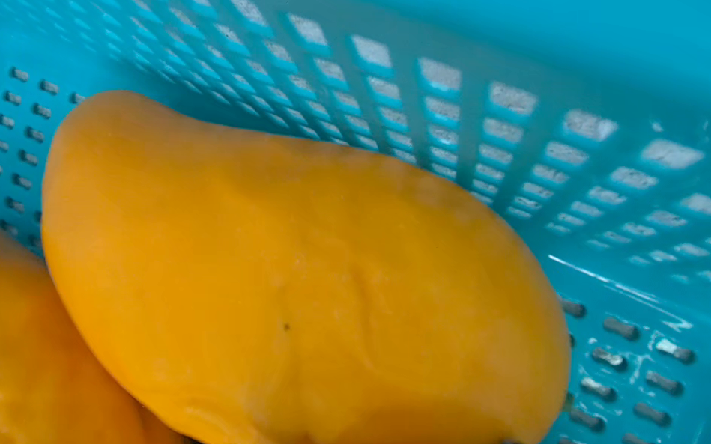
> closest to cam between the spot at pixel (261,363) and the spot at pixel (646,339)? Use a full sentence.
Of the spot at pixel (646,339) and the spot at pixel (261,363), the one nearer the lens is the spot at pixel (261,363).
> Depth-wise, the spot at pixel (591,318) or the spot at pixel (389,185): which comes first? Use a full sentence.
Of the spot at pixel (591,318) and the spot at pixel (389,185), the camera is closer to the spot at pixel (389,185).
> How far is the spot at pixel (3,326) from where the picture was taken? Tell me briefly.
The spot at pixel (3,326) sits 14.6 cm from the camera.
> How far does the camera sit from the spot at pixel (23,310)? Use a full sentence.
Measured from the camera, the spot at pixel (23,310) is 15.0 cm away.
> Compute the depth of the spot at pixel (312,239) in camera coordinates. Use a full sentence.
Looking through the camera, the spot at pixel (312,239) is about 10.3 cm away.
